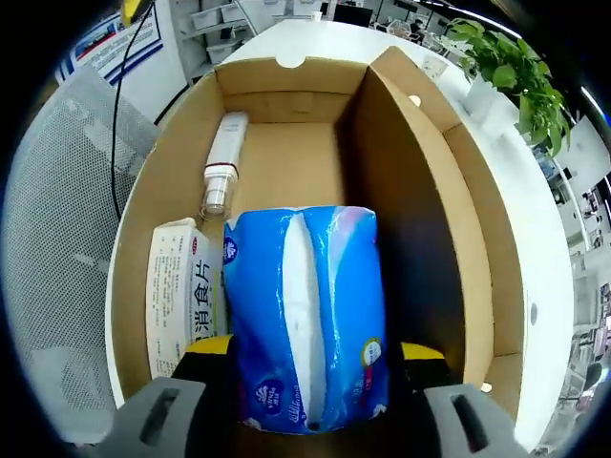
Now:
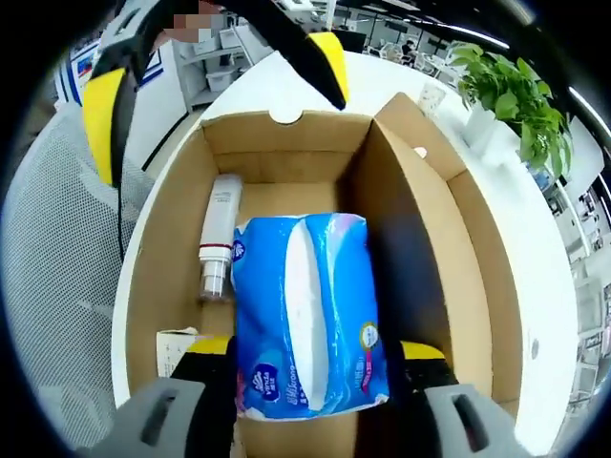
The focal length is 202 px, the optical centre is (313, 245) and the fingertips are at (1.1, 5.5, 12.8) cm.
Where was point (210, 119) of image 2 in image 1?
[222, 64]
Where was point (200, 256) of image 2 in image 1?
[206, 174]
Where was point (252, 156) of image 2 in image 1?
[258, 98]
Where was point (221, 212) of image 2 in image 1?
[229, 139]
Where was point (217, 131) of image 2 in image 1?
[227, 74]
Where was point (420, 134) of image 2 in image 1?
[414, 84]
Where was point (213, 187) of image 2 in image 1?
[220, 123]
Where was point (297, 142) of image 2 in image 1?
[300, 85]
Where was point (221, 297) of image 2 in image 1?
[223, 210]
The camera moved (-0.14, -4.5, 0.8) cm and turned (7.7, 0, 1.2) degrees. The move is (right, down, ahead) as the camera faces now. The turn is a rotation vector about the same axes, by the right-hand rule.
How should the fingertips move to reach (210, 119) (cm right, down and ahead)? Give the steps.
In image 1: (222, 64)
Lens distortion: too large to triangulate
Estimated depth ≈ 13.4 cm
Right of the camera ≈ -9.1 cm
Down from the camera ≈ -11.1 cm
From the fingertips = (right, down, depth) − fingertips = (-9.1, -11.1, 13.4) − (1.1, 5.5, 12.8) = (-10.2, -16.6, 0.6) cm
Between the fingers? no
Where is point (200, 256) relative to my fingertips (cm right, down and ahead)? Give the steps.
In image 1: (206, 174)
Lens distortion: too large to triangulate
Estimated depth ≈ 14.0 cm
Right of the camera ≈ -8.8 cm
Down from the camera ≈ 0.8 cm
From the fingertips = (right, down, depth) − fingertips = (-8.8, 0.8, 14.0) − (1.1, 5.5, 12.8) = (-9.9, -4.7, 1.2) cm
Between the fingers? no
